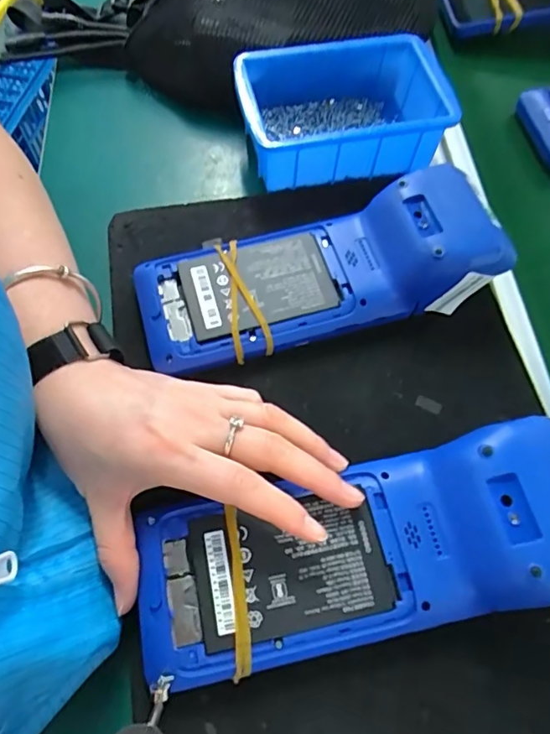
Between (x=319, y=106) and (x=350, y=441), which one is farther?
(x=319, y=106)

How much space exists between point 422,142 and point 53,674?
368mm

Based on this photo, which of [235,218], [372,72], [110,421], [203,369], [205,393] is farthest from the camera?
[372,72]

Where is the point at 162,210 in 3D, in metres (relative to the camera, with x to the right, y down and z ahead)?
(-0.080, -0.111, 0.358)

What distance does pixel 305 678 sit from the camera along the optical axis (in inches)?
9.72

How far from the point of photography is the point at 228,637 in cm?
23.6

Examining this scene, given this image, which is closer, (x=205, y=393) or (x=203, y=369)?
(x=205, y=393)

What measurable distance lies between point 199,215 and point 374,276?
13.4 cm

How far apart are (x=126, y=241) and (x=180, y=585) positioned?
0.22 metres

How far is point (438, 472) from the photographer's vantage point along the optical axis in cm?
26.5

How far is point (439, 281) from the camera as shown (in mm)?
305

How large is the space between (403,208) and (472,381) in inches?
4.47

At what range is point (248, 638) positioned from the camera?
0.777 ft

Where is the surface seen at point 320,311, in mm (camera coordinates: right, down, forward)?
(28, -34, 309)

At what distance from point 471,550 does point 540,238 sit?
752mm

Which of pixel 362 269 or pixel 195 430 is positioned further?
pixel 362 269

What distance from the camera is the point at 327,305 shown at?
31.1cm

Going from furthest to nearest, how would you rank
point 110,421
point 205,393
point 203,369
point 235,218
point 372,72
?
point 372,72 → point 235,218 → point 203,369 → point 205,393 → point 110,421

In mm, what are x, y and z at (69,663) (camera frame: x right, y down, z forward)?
(-83, 118, 209)

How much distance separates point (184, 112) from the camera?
412 mm

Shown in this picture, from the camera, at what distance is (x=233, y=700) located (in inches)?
9.38

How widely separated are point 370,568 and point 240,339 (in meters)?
0.14

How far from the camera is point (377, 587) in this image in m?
0.25
